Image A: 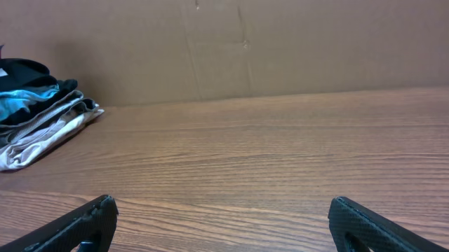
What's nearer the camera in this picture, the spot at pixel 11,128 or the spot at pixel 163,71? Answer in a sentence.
In the comparison between the spot at pixel 11,128 and the spot at pixel 163,71, the closer to the camera is the spot at pixel 11,128.
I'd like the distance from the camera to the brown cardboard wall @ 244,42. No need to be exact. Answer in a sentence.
The scene depth at the brown cardboard wall @ 244,42 is 58 centimetres.
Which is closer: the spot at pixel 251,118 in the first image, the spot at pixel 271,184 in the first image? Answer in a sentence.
Of the spot at pixel 251,118 in the first image and the spot at pixel 271,184 in the first image, the one in front from the camera's view is the spot at pixel 271,184 in the first image.
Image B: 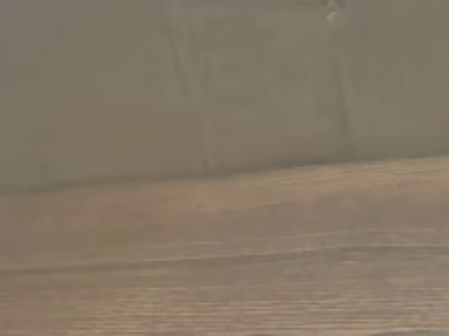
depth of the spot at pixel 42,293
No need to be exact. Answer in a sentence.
Along the camera's viewing axis, the spot at pixel 42,293 is 54 centimetres out.
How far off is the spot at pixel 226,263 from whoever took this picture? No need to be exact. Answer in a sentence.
The photo places the spot at pixel 226,263 at a depth of 52 centimetres.
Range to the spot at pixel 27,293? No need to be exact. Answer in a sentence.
The spot at pixel 27,293 appears at a camera distance of 55 centimetres.
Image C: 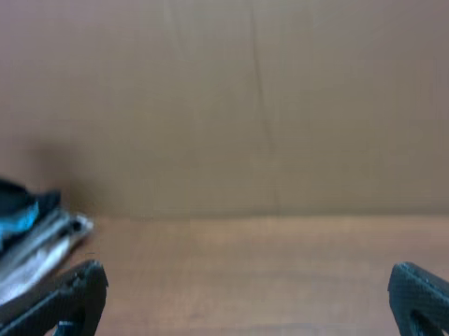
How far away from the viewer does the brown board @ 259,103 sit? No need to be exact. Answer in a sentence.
In camera coordinates, the brown board @ 259,103 has a depth of 57 centimetres.
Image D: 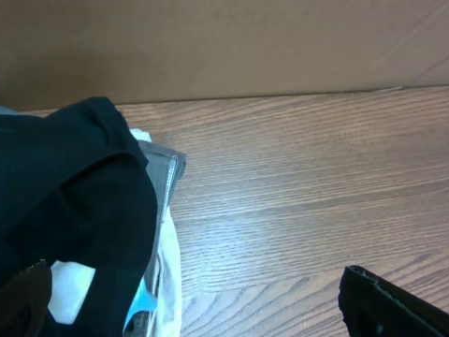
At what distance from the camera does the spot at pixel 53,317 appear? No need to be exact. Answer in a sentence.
From the lens, the spot at pixel 53,317 is about 15 centimetres away.
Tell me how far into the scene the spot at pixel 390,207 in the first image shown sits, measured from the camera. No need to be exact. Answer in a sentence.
The spot at pixel 390,207 in the first image shown appears at a camera distance of 28 centimetres.
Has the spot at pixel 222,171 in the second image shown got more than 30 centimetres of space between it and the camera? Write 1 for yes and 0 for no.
1
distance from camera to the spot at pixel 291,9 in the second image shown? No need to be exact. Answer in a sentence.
From the lens, the spot at pixel 291,9 in the second image shown is about 60 centimetres away.
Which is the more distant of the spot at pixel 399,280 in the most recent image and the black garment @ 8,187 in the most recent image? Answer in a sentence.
Comparing the black garment @ 8,187 in the most recent image and the spot at pixel 399,280 in the most recent image, the more distant object is the spot at pixel 399,280 in the most recent image.
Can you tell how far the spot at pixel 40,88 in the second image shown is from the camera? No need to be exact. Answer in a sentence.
The spot at pixel 40,88 in the second image shown appears at a camera distance of 70 centimetres.
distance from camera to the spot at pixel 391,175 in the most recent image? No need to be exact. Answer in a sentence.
The spot at pixel 391,175 in the most recent image appears at a camera distance of 47 centimetres.
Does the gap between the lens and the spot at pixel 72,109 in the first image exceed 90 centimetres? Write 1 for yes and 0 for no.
0
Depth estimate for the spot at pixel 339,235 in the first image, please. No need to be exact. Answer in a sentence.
The range from the camera to the spot at pixel 339,235 in the first image is 9 centimetres.
